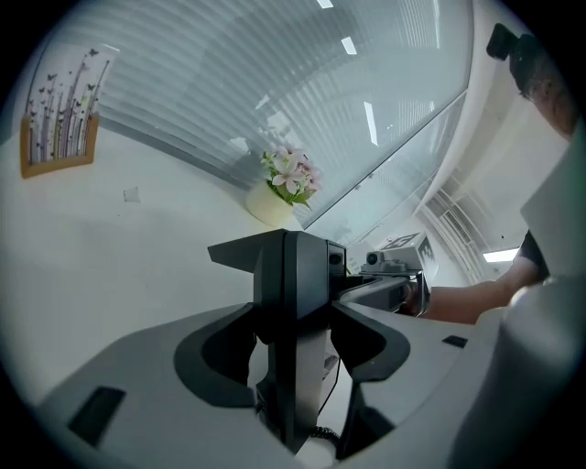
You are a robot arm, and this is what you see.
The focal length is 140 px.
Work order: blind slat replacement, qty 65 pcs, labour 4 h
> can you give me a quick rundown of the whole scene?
A wide-angle view over a white tabletop in a bright indoor room, with a glass wall and blinds behind it. There are a few decorative items on the table and a black gripper in the foreground. A person is partly visible on the right with an arm reaching in.
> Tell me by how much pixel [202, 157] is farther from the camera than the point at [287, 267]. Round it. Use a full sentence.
Taking the point at [287, 267] as the reference, pixel [202, 157] is farther away by 0.19 m.
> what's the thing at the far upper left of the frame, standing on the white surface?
Butterfly-and-stem print in a wood-coloured holder
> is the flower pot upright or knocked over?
The flower pot is standing upright.
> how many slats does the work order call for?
The work order calls for 65 pcs.
